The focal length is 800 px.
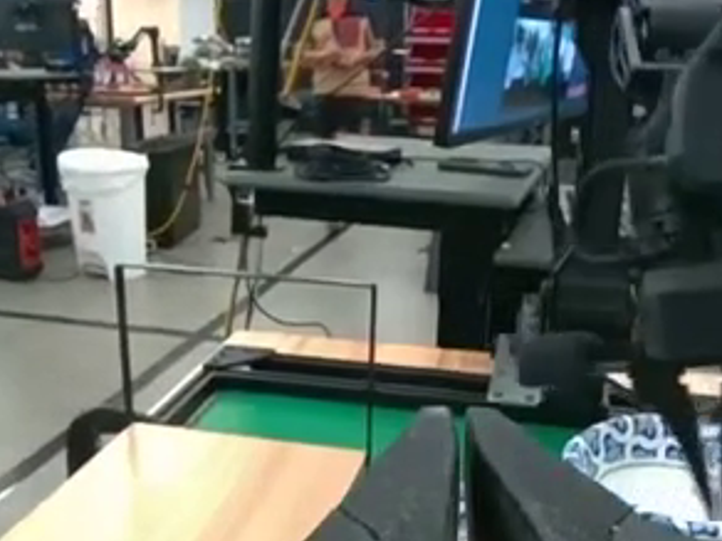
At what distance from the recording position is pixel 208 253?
419.5cm

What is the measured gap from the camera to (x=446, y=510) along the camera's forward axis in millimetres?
74

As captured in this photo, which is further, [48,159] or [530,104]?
[48,159]

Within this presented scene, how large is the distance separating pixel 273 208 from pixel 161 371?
194.8cm

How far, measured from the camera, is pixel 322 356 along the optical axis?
2.834 ft

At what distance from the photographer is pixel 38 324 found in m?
3.376

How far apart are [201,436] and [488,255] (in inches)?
24.32

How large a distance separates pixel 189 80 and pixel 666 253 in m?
4.764

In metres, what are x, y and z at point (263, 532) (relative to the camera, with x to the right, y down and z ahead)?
(-0.061, 0.164, 0.498)

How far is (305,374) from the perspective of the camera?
0.843m

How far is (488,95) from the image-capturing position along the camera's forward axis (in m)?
1.088

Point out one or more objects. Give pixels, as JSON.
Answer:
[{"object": "patterned bowl", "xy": [686, 478]}]

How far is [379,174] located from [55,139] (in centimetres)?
365.7

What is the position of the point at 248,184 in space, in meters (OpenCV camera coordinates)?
(-0.169, -0.129, 1.223)

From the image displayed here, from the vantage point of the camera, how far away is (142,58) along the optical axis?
16.023 feet

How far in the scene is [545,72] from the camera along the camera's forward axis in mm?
1242

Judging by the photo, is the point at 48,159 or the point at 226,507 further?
the point at 48,159

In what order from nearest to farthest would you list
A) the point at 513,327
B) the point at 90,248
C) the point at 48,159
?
the point at 513,327
the point at 90,248
the point at 48,159
